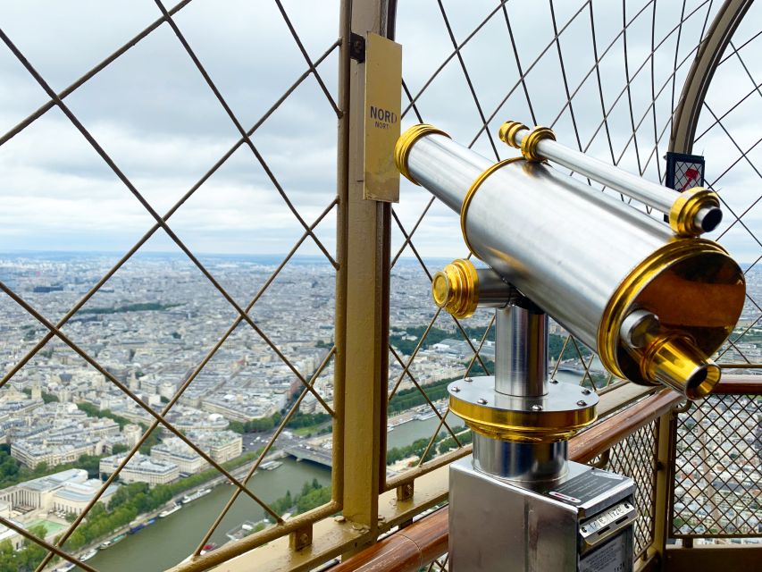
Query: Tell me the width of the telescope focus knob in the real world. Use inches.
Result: about 3.0 inches
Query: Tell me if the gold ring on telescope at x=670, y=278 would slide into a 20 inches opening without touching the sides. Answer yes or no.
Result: yes
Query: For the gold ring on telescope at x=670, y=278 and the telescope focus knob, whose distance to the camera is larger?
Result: the telescope focus knob
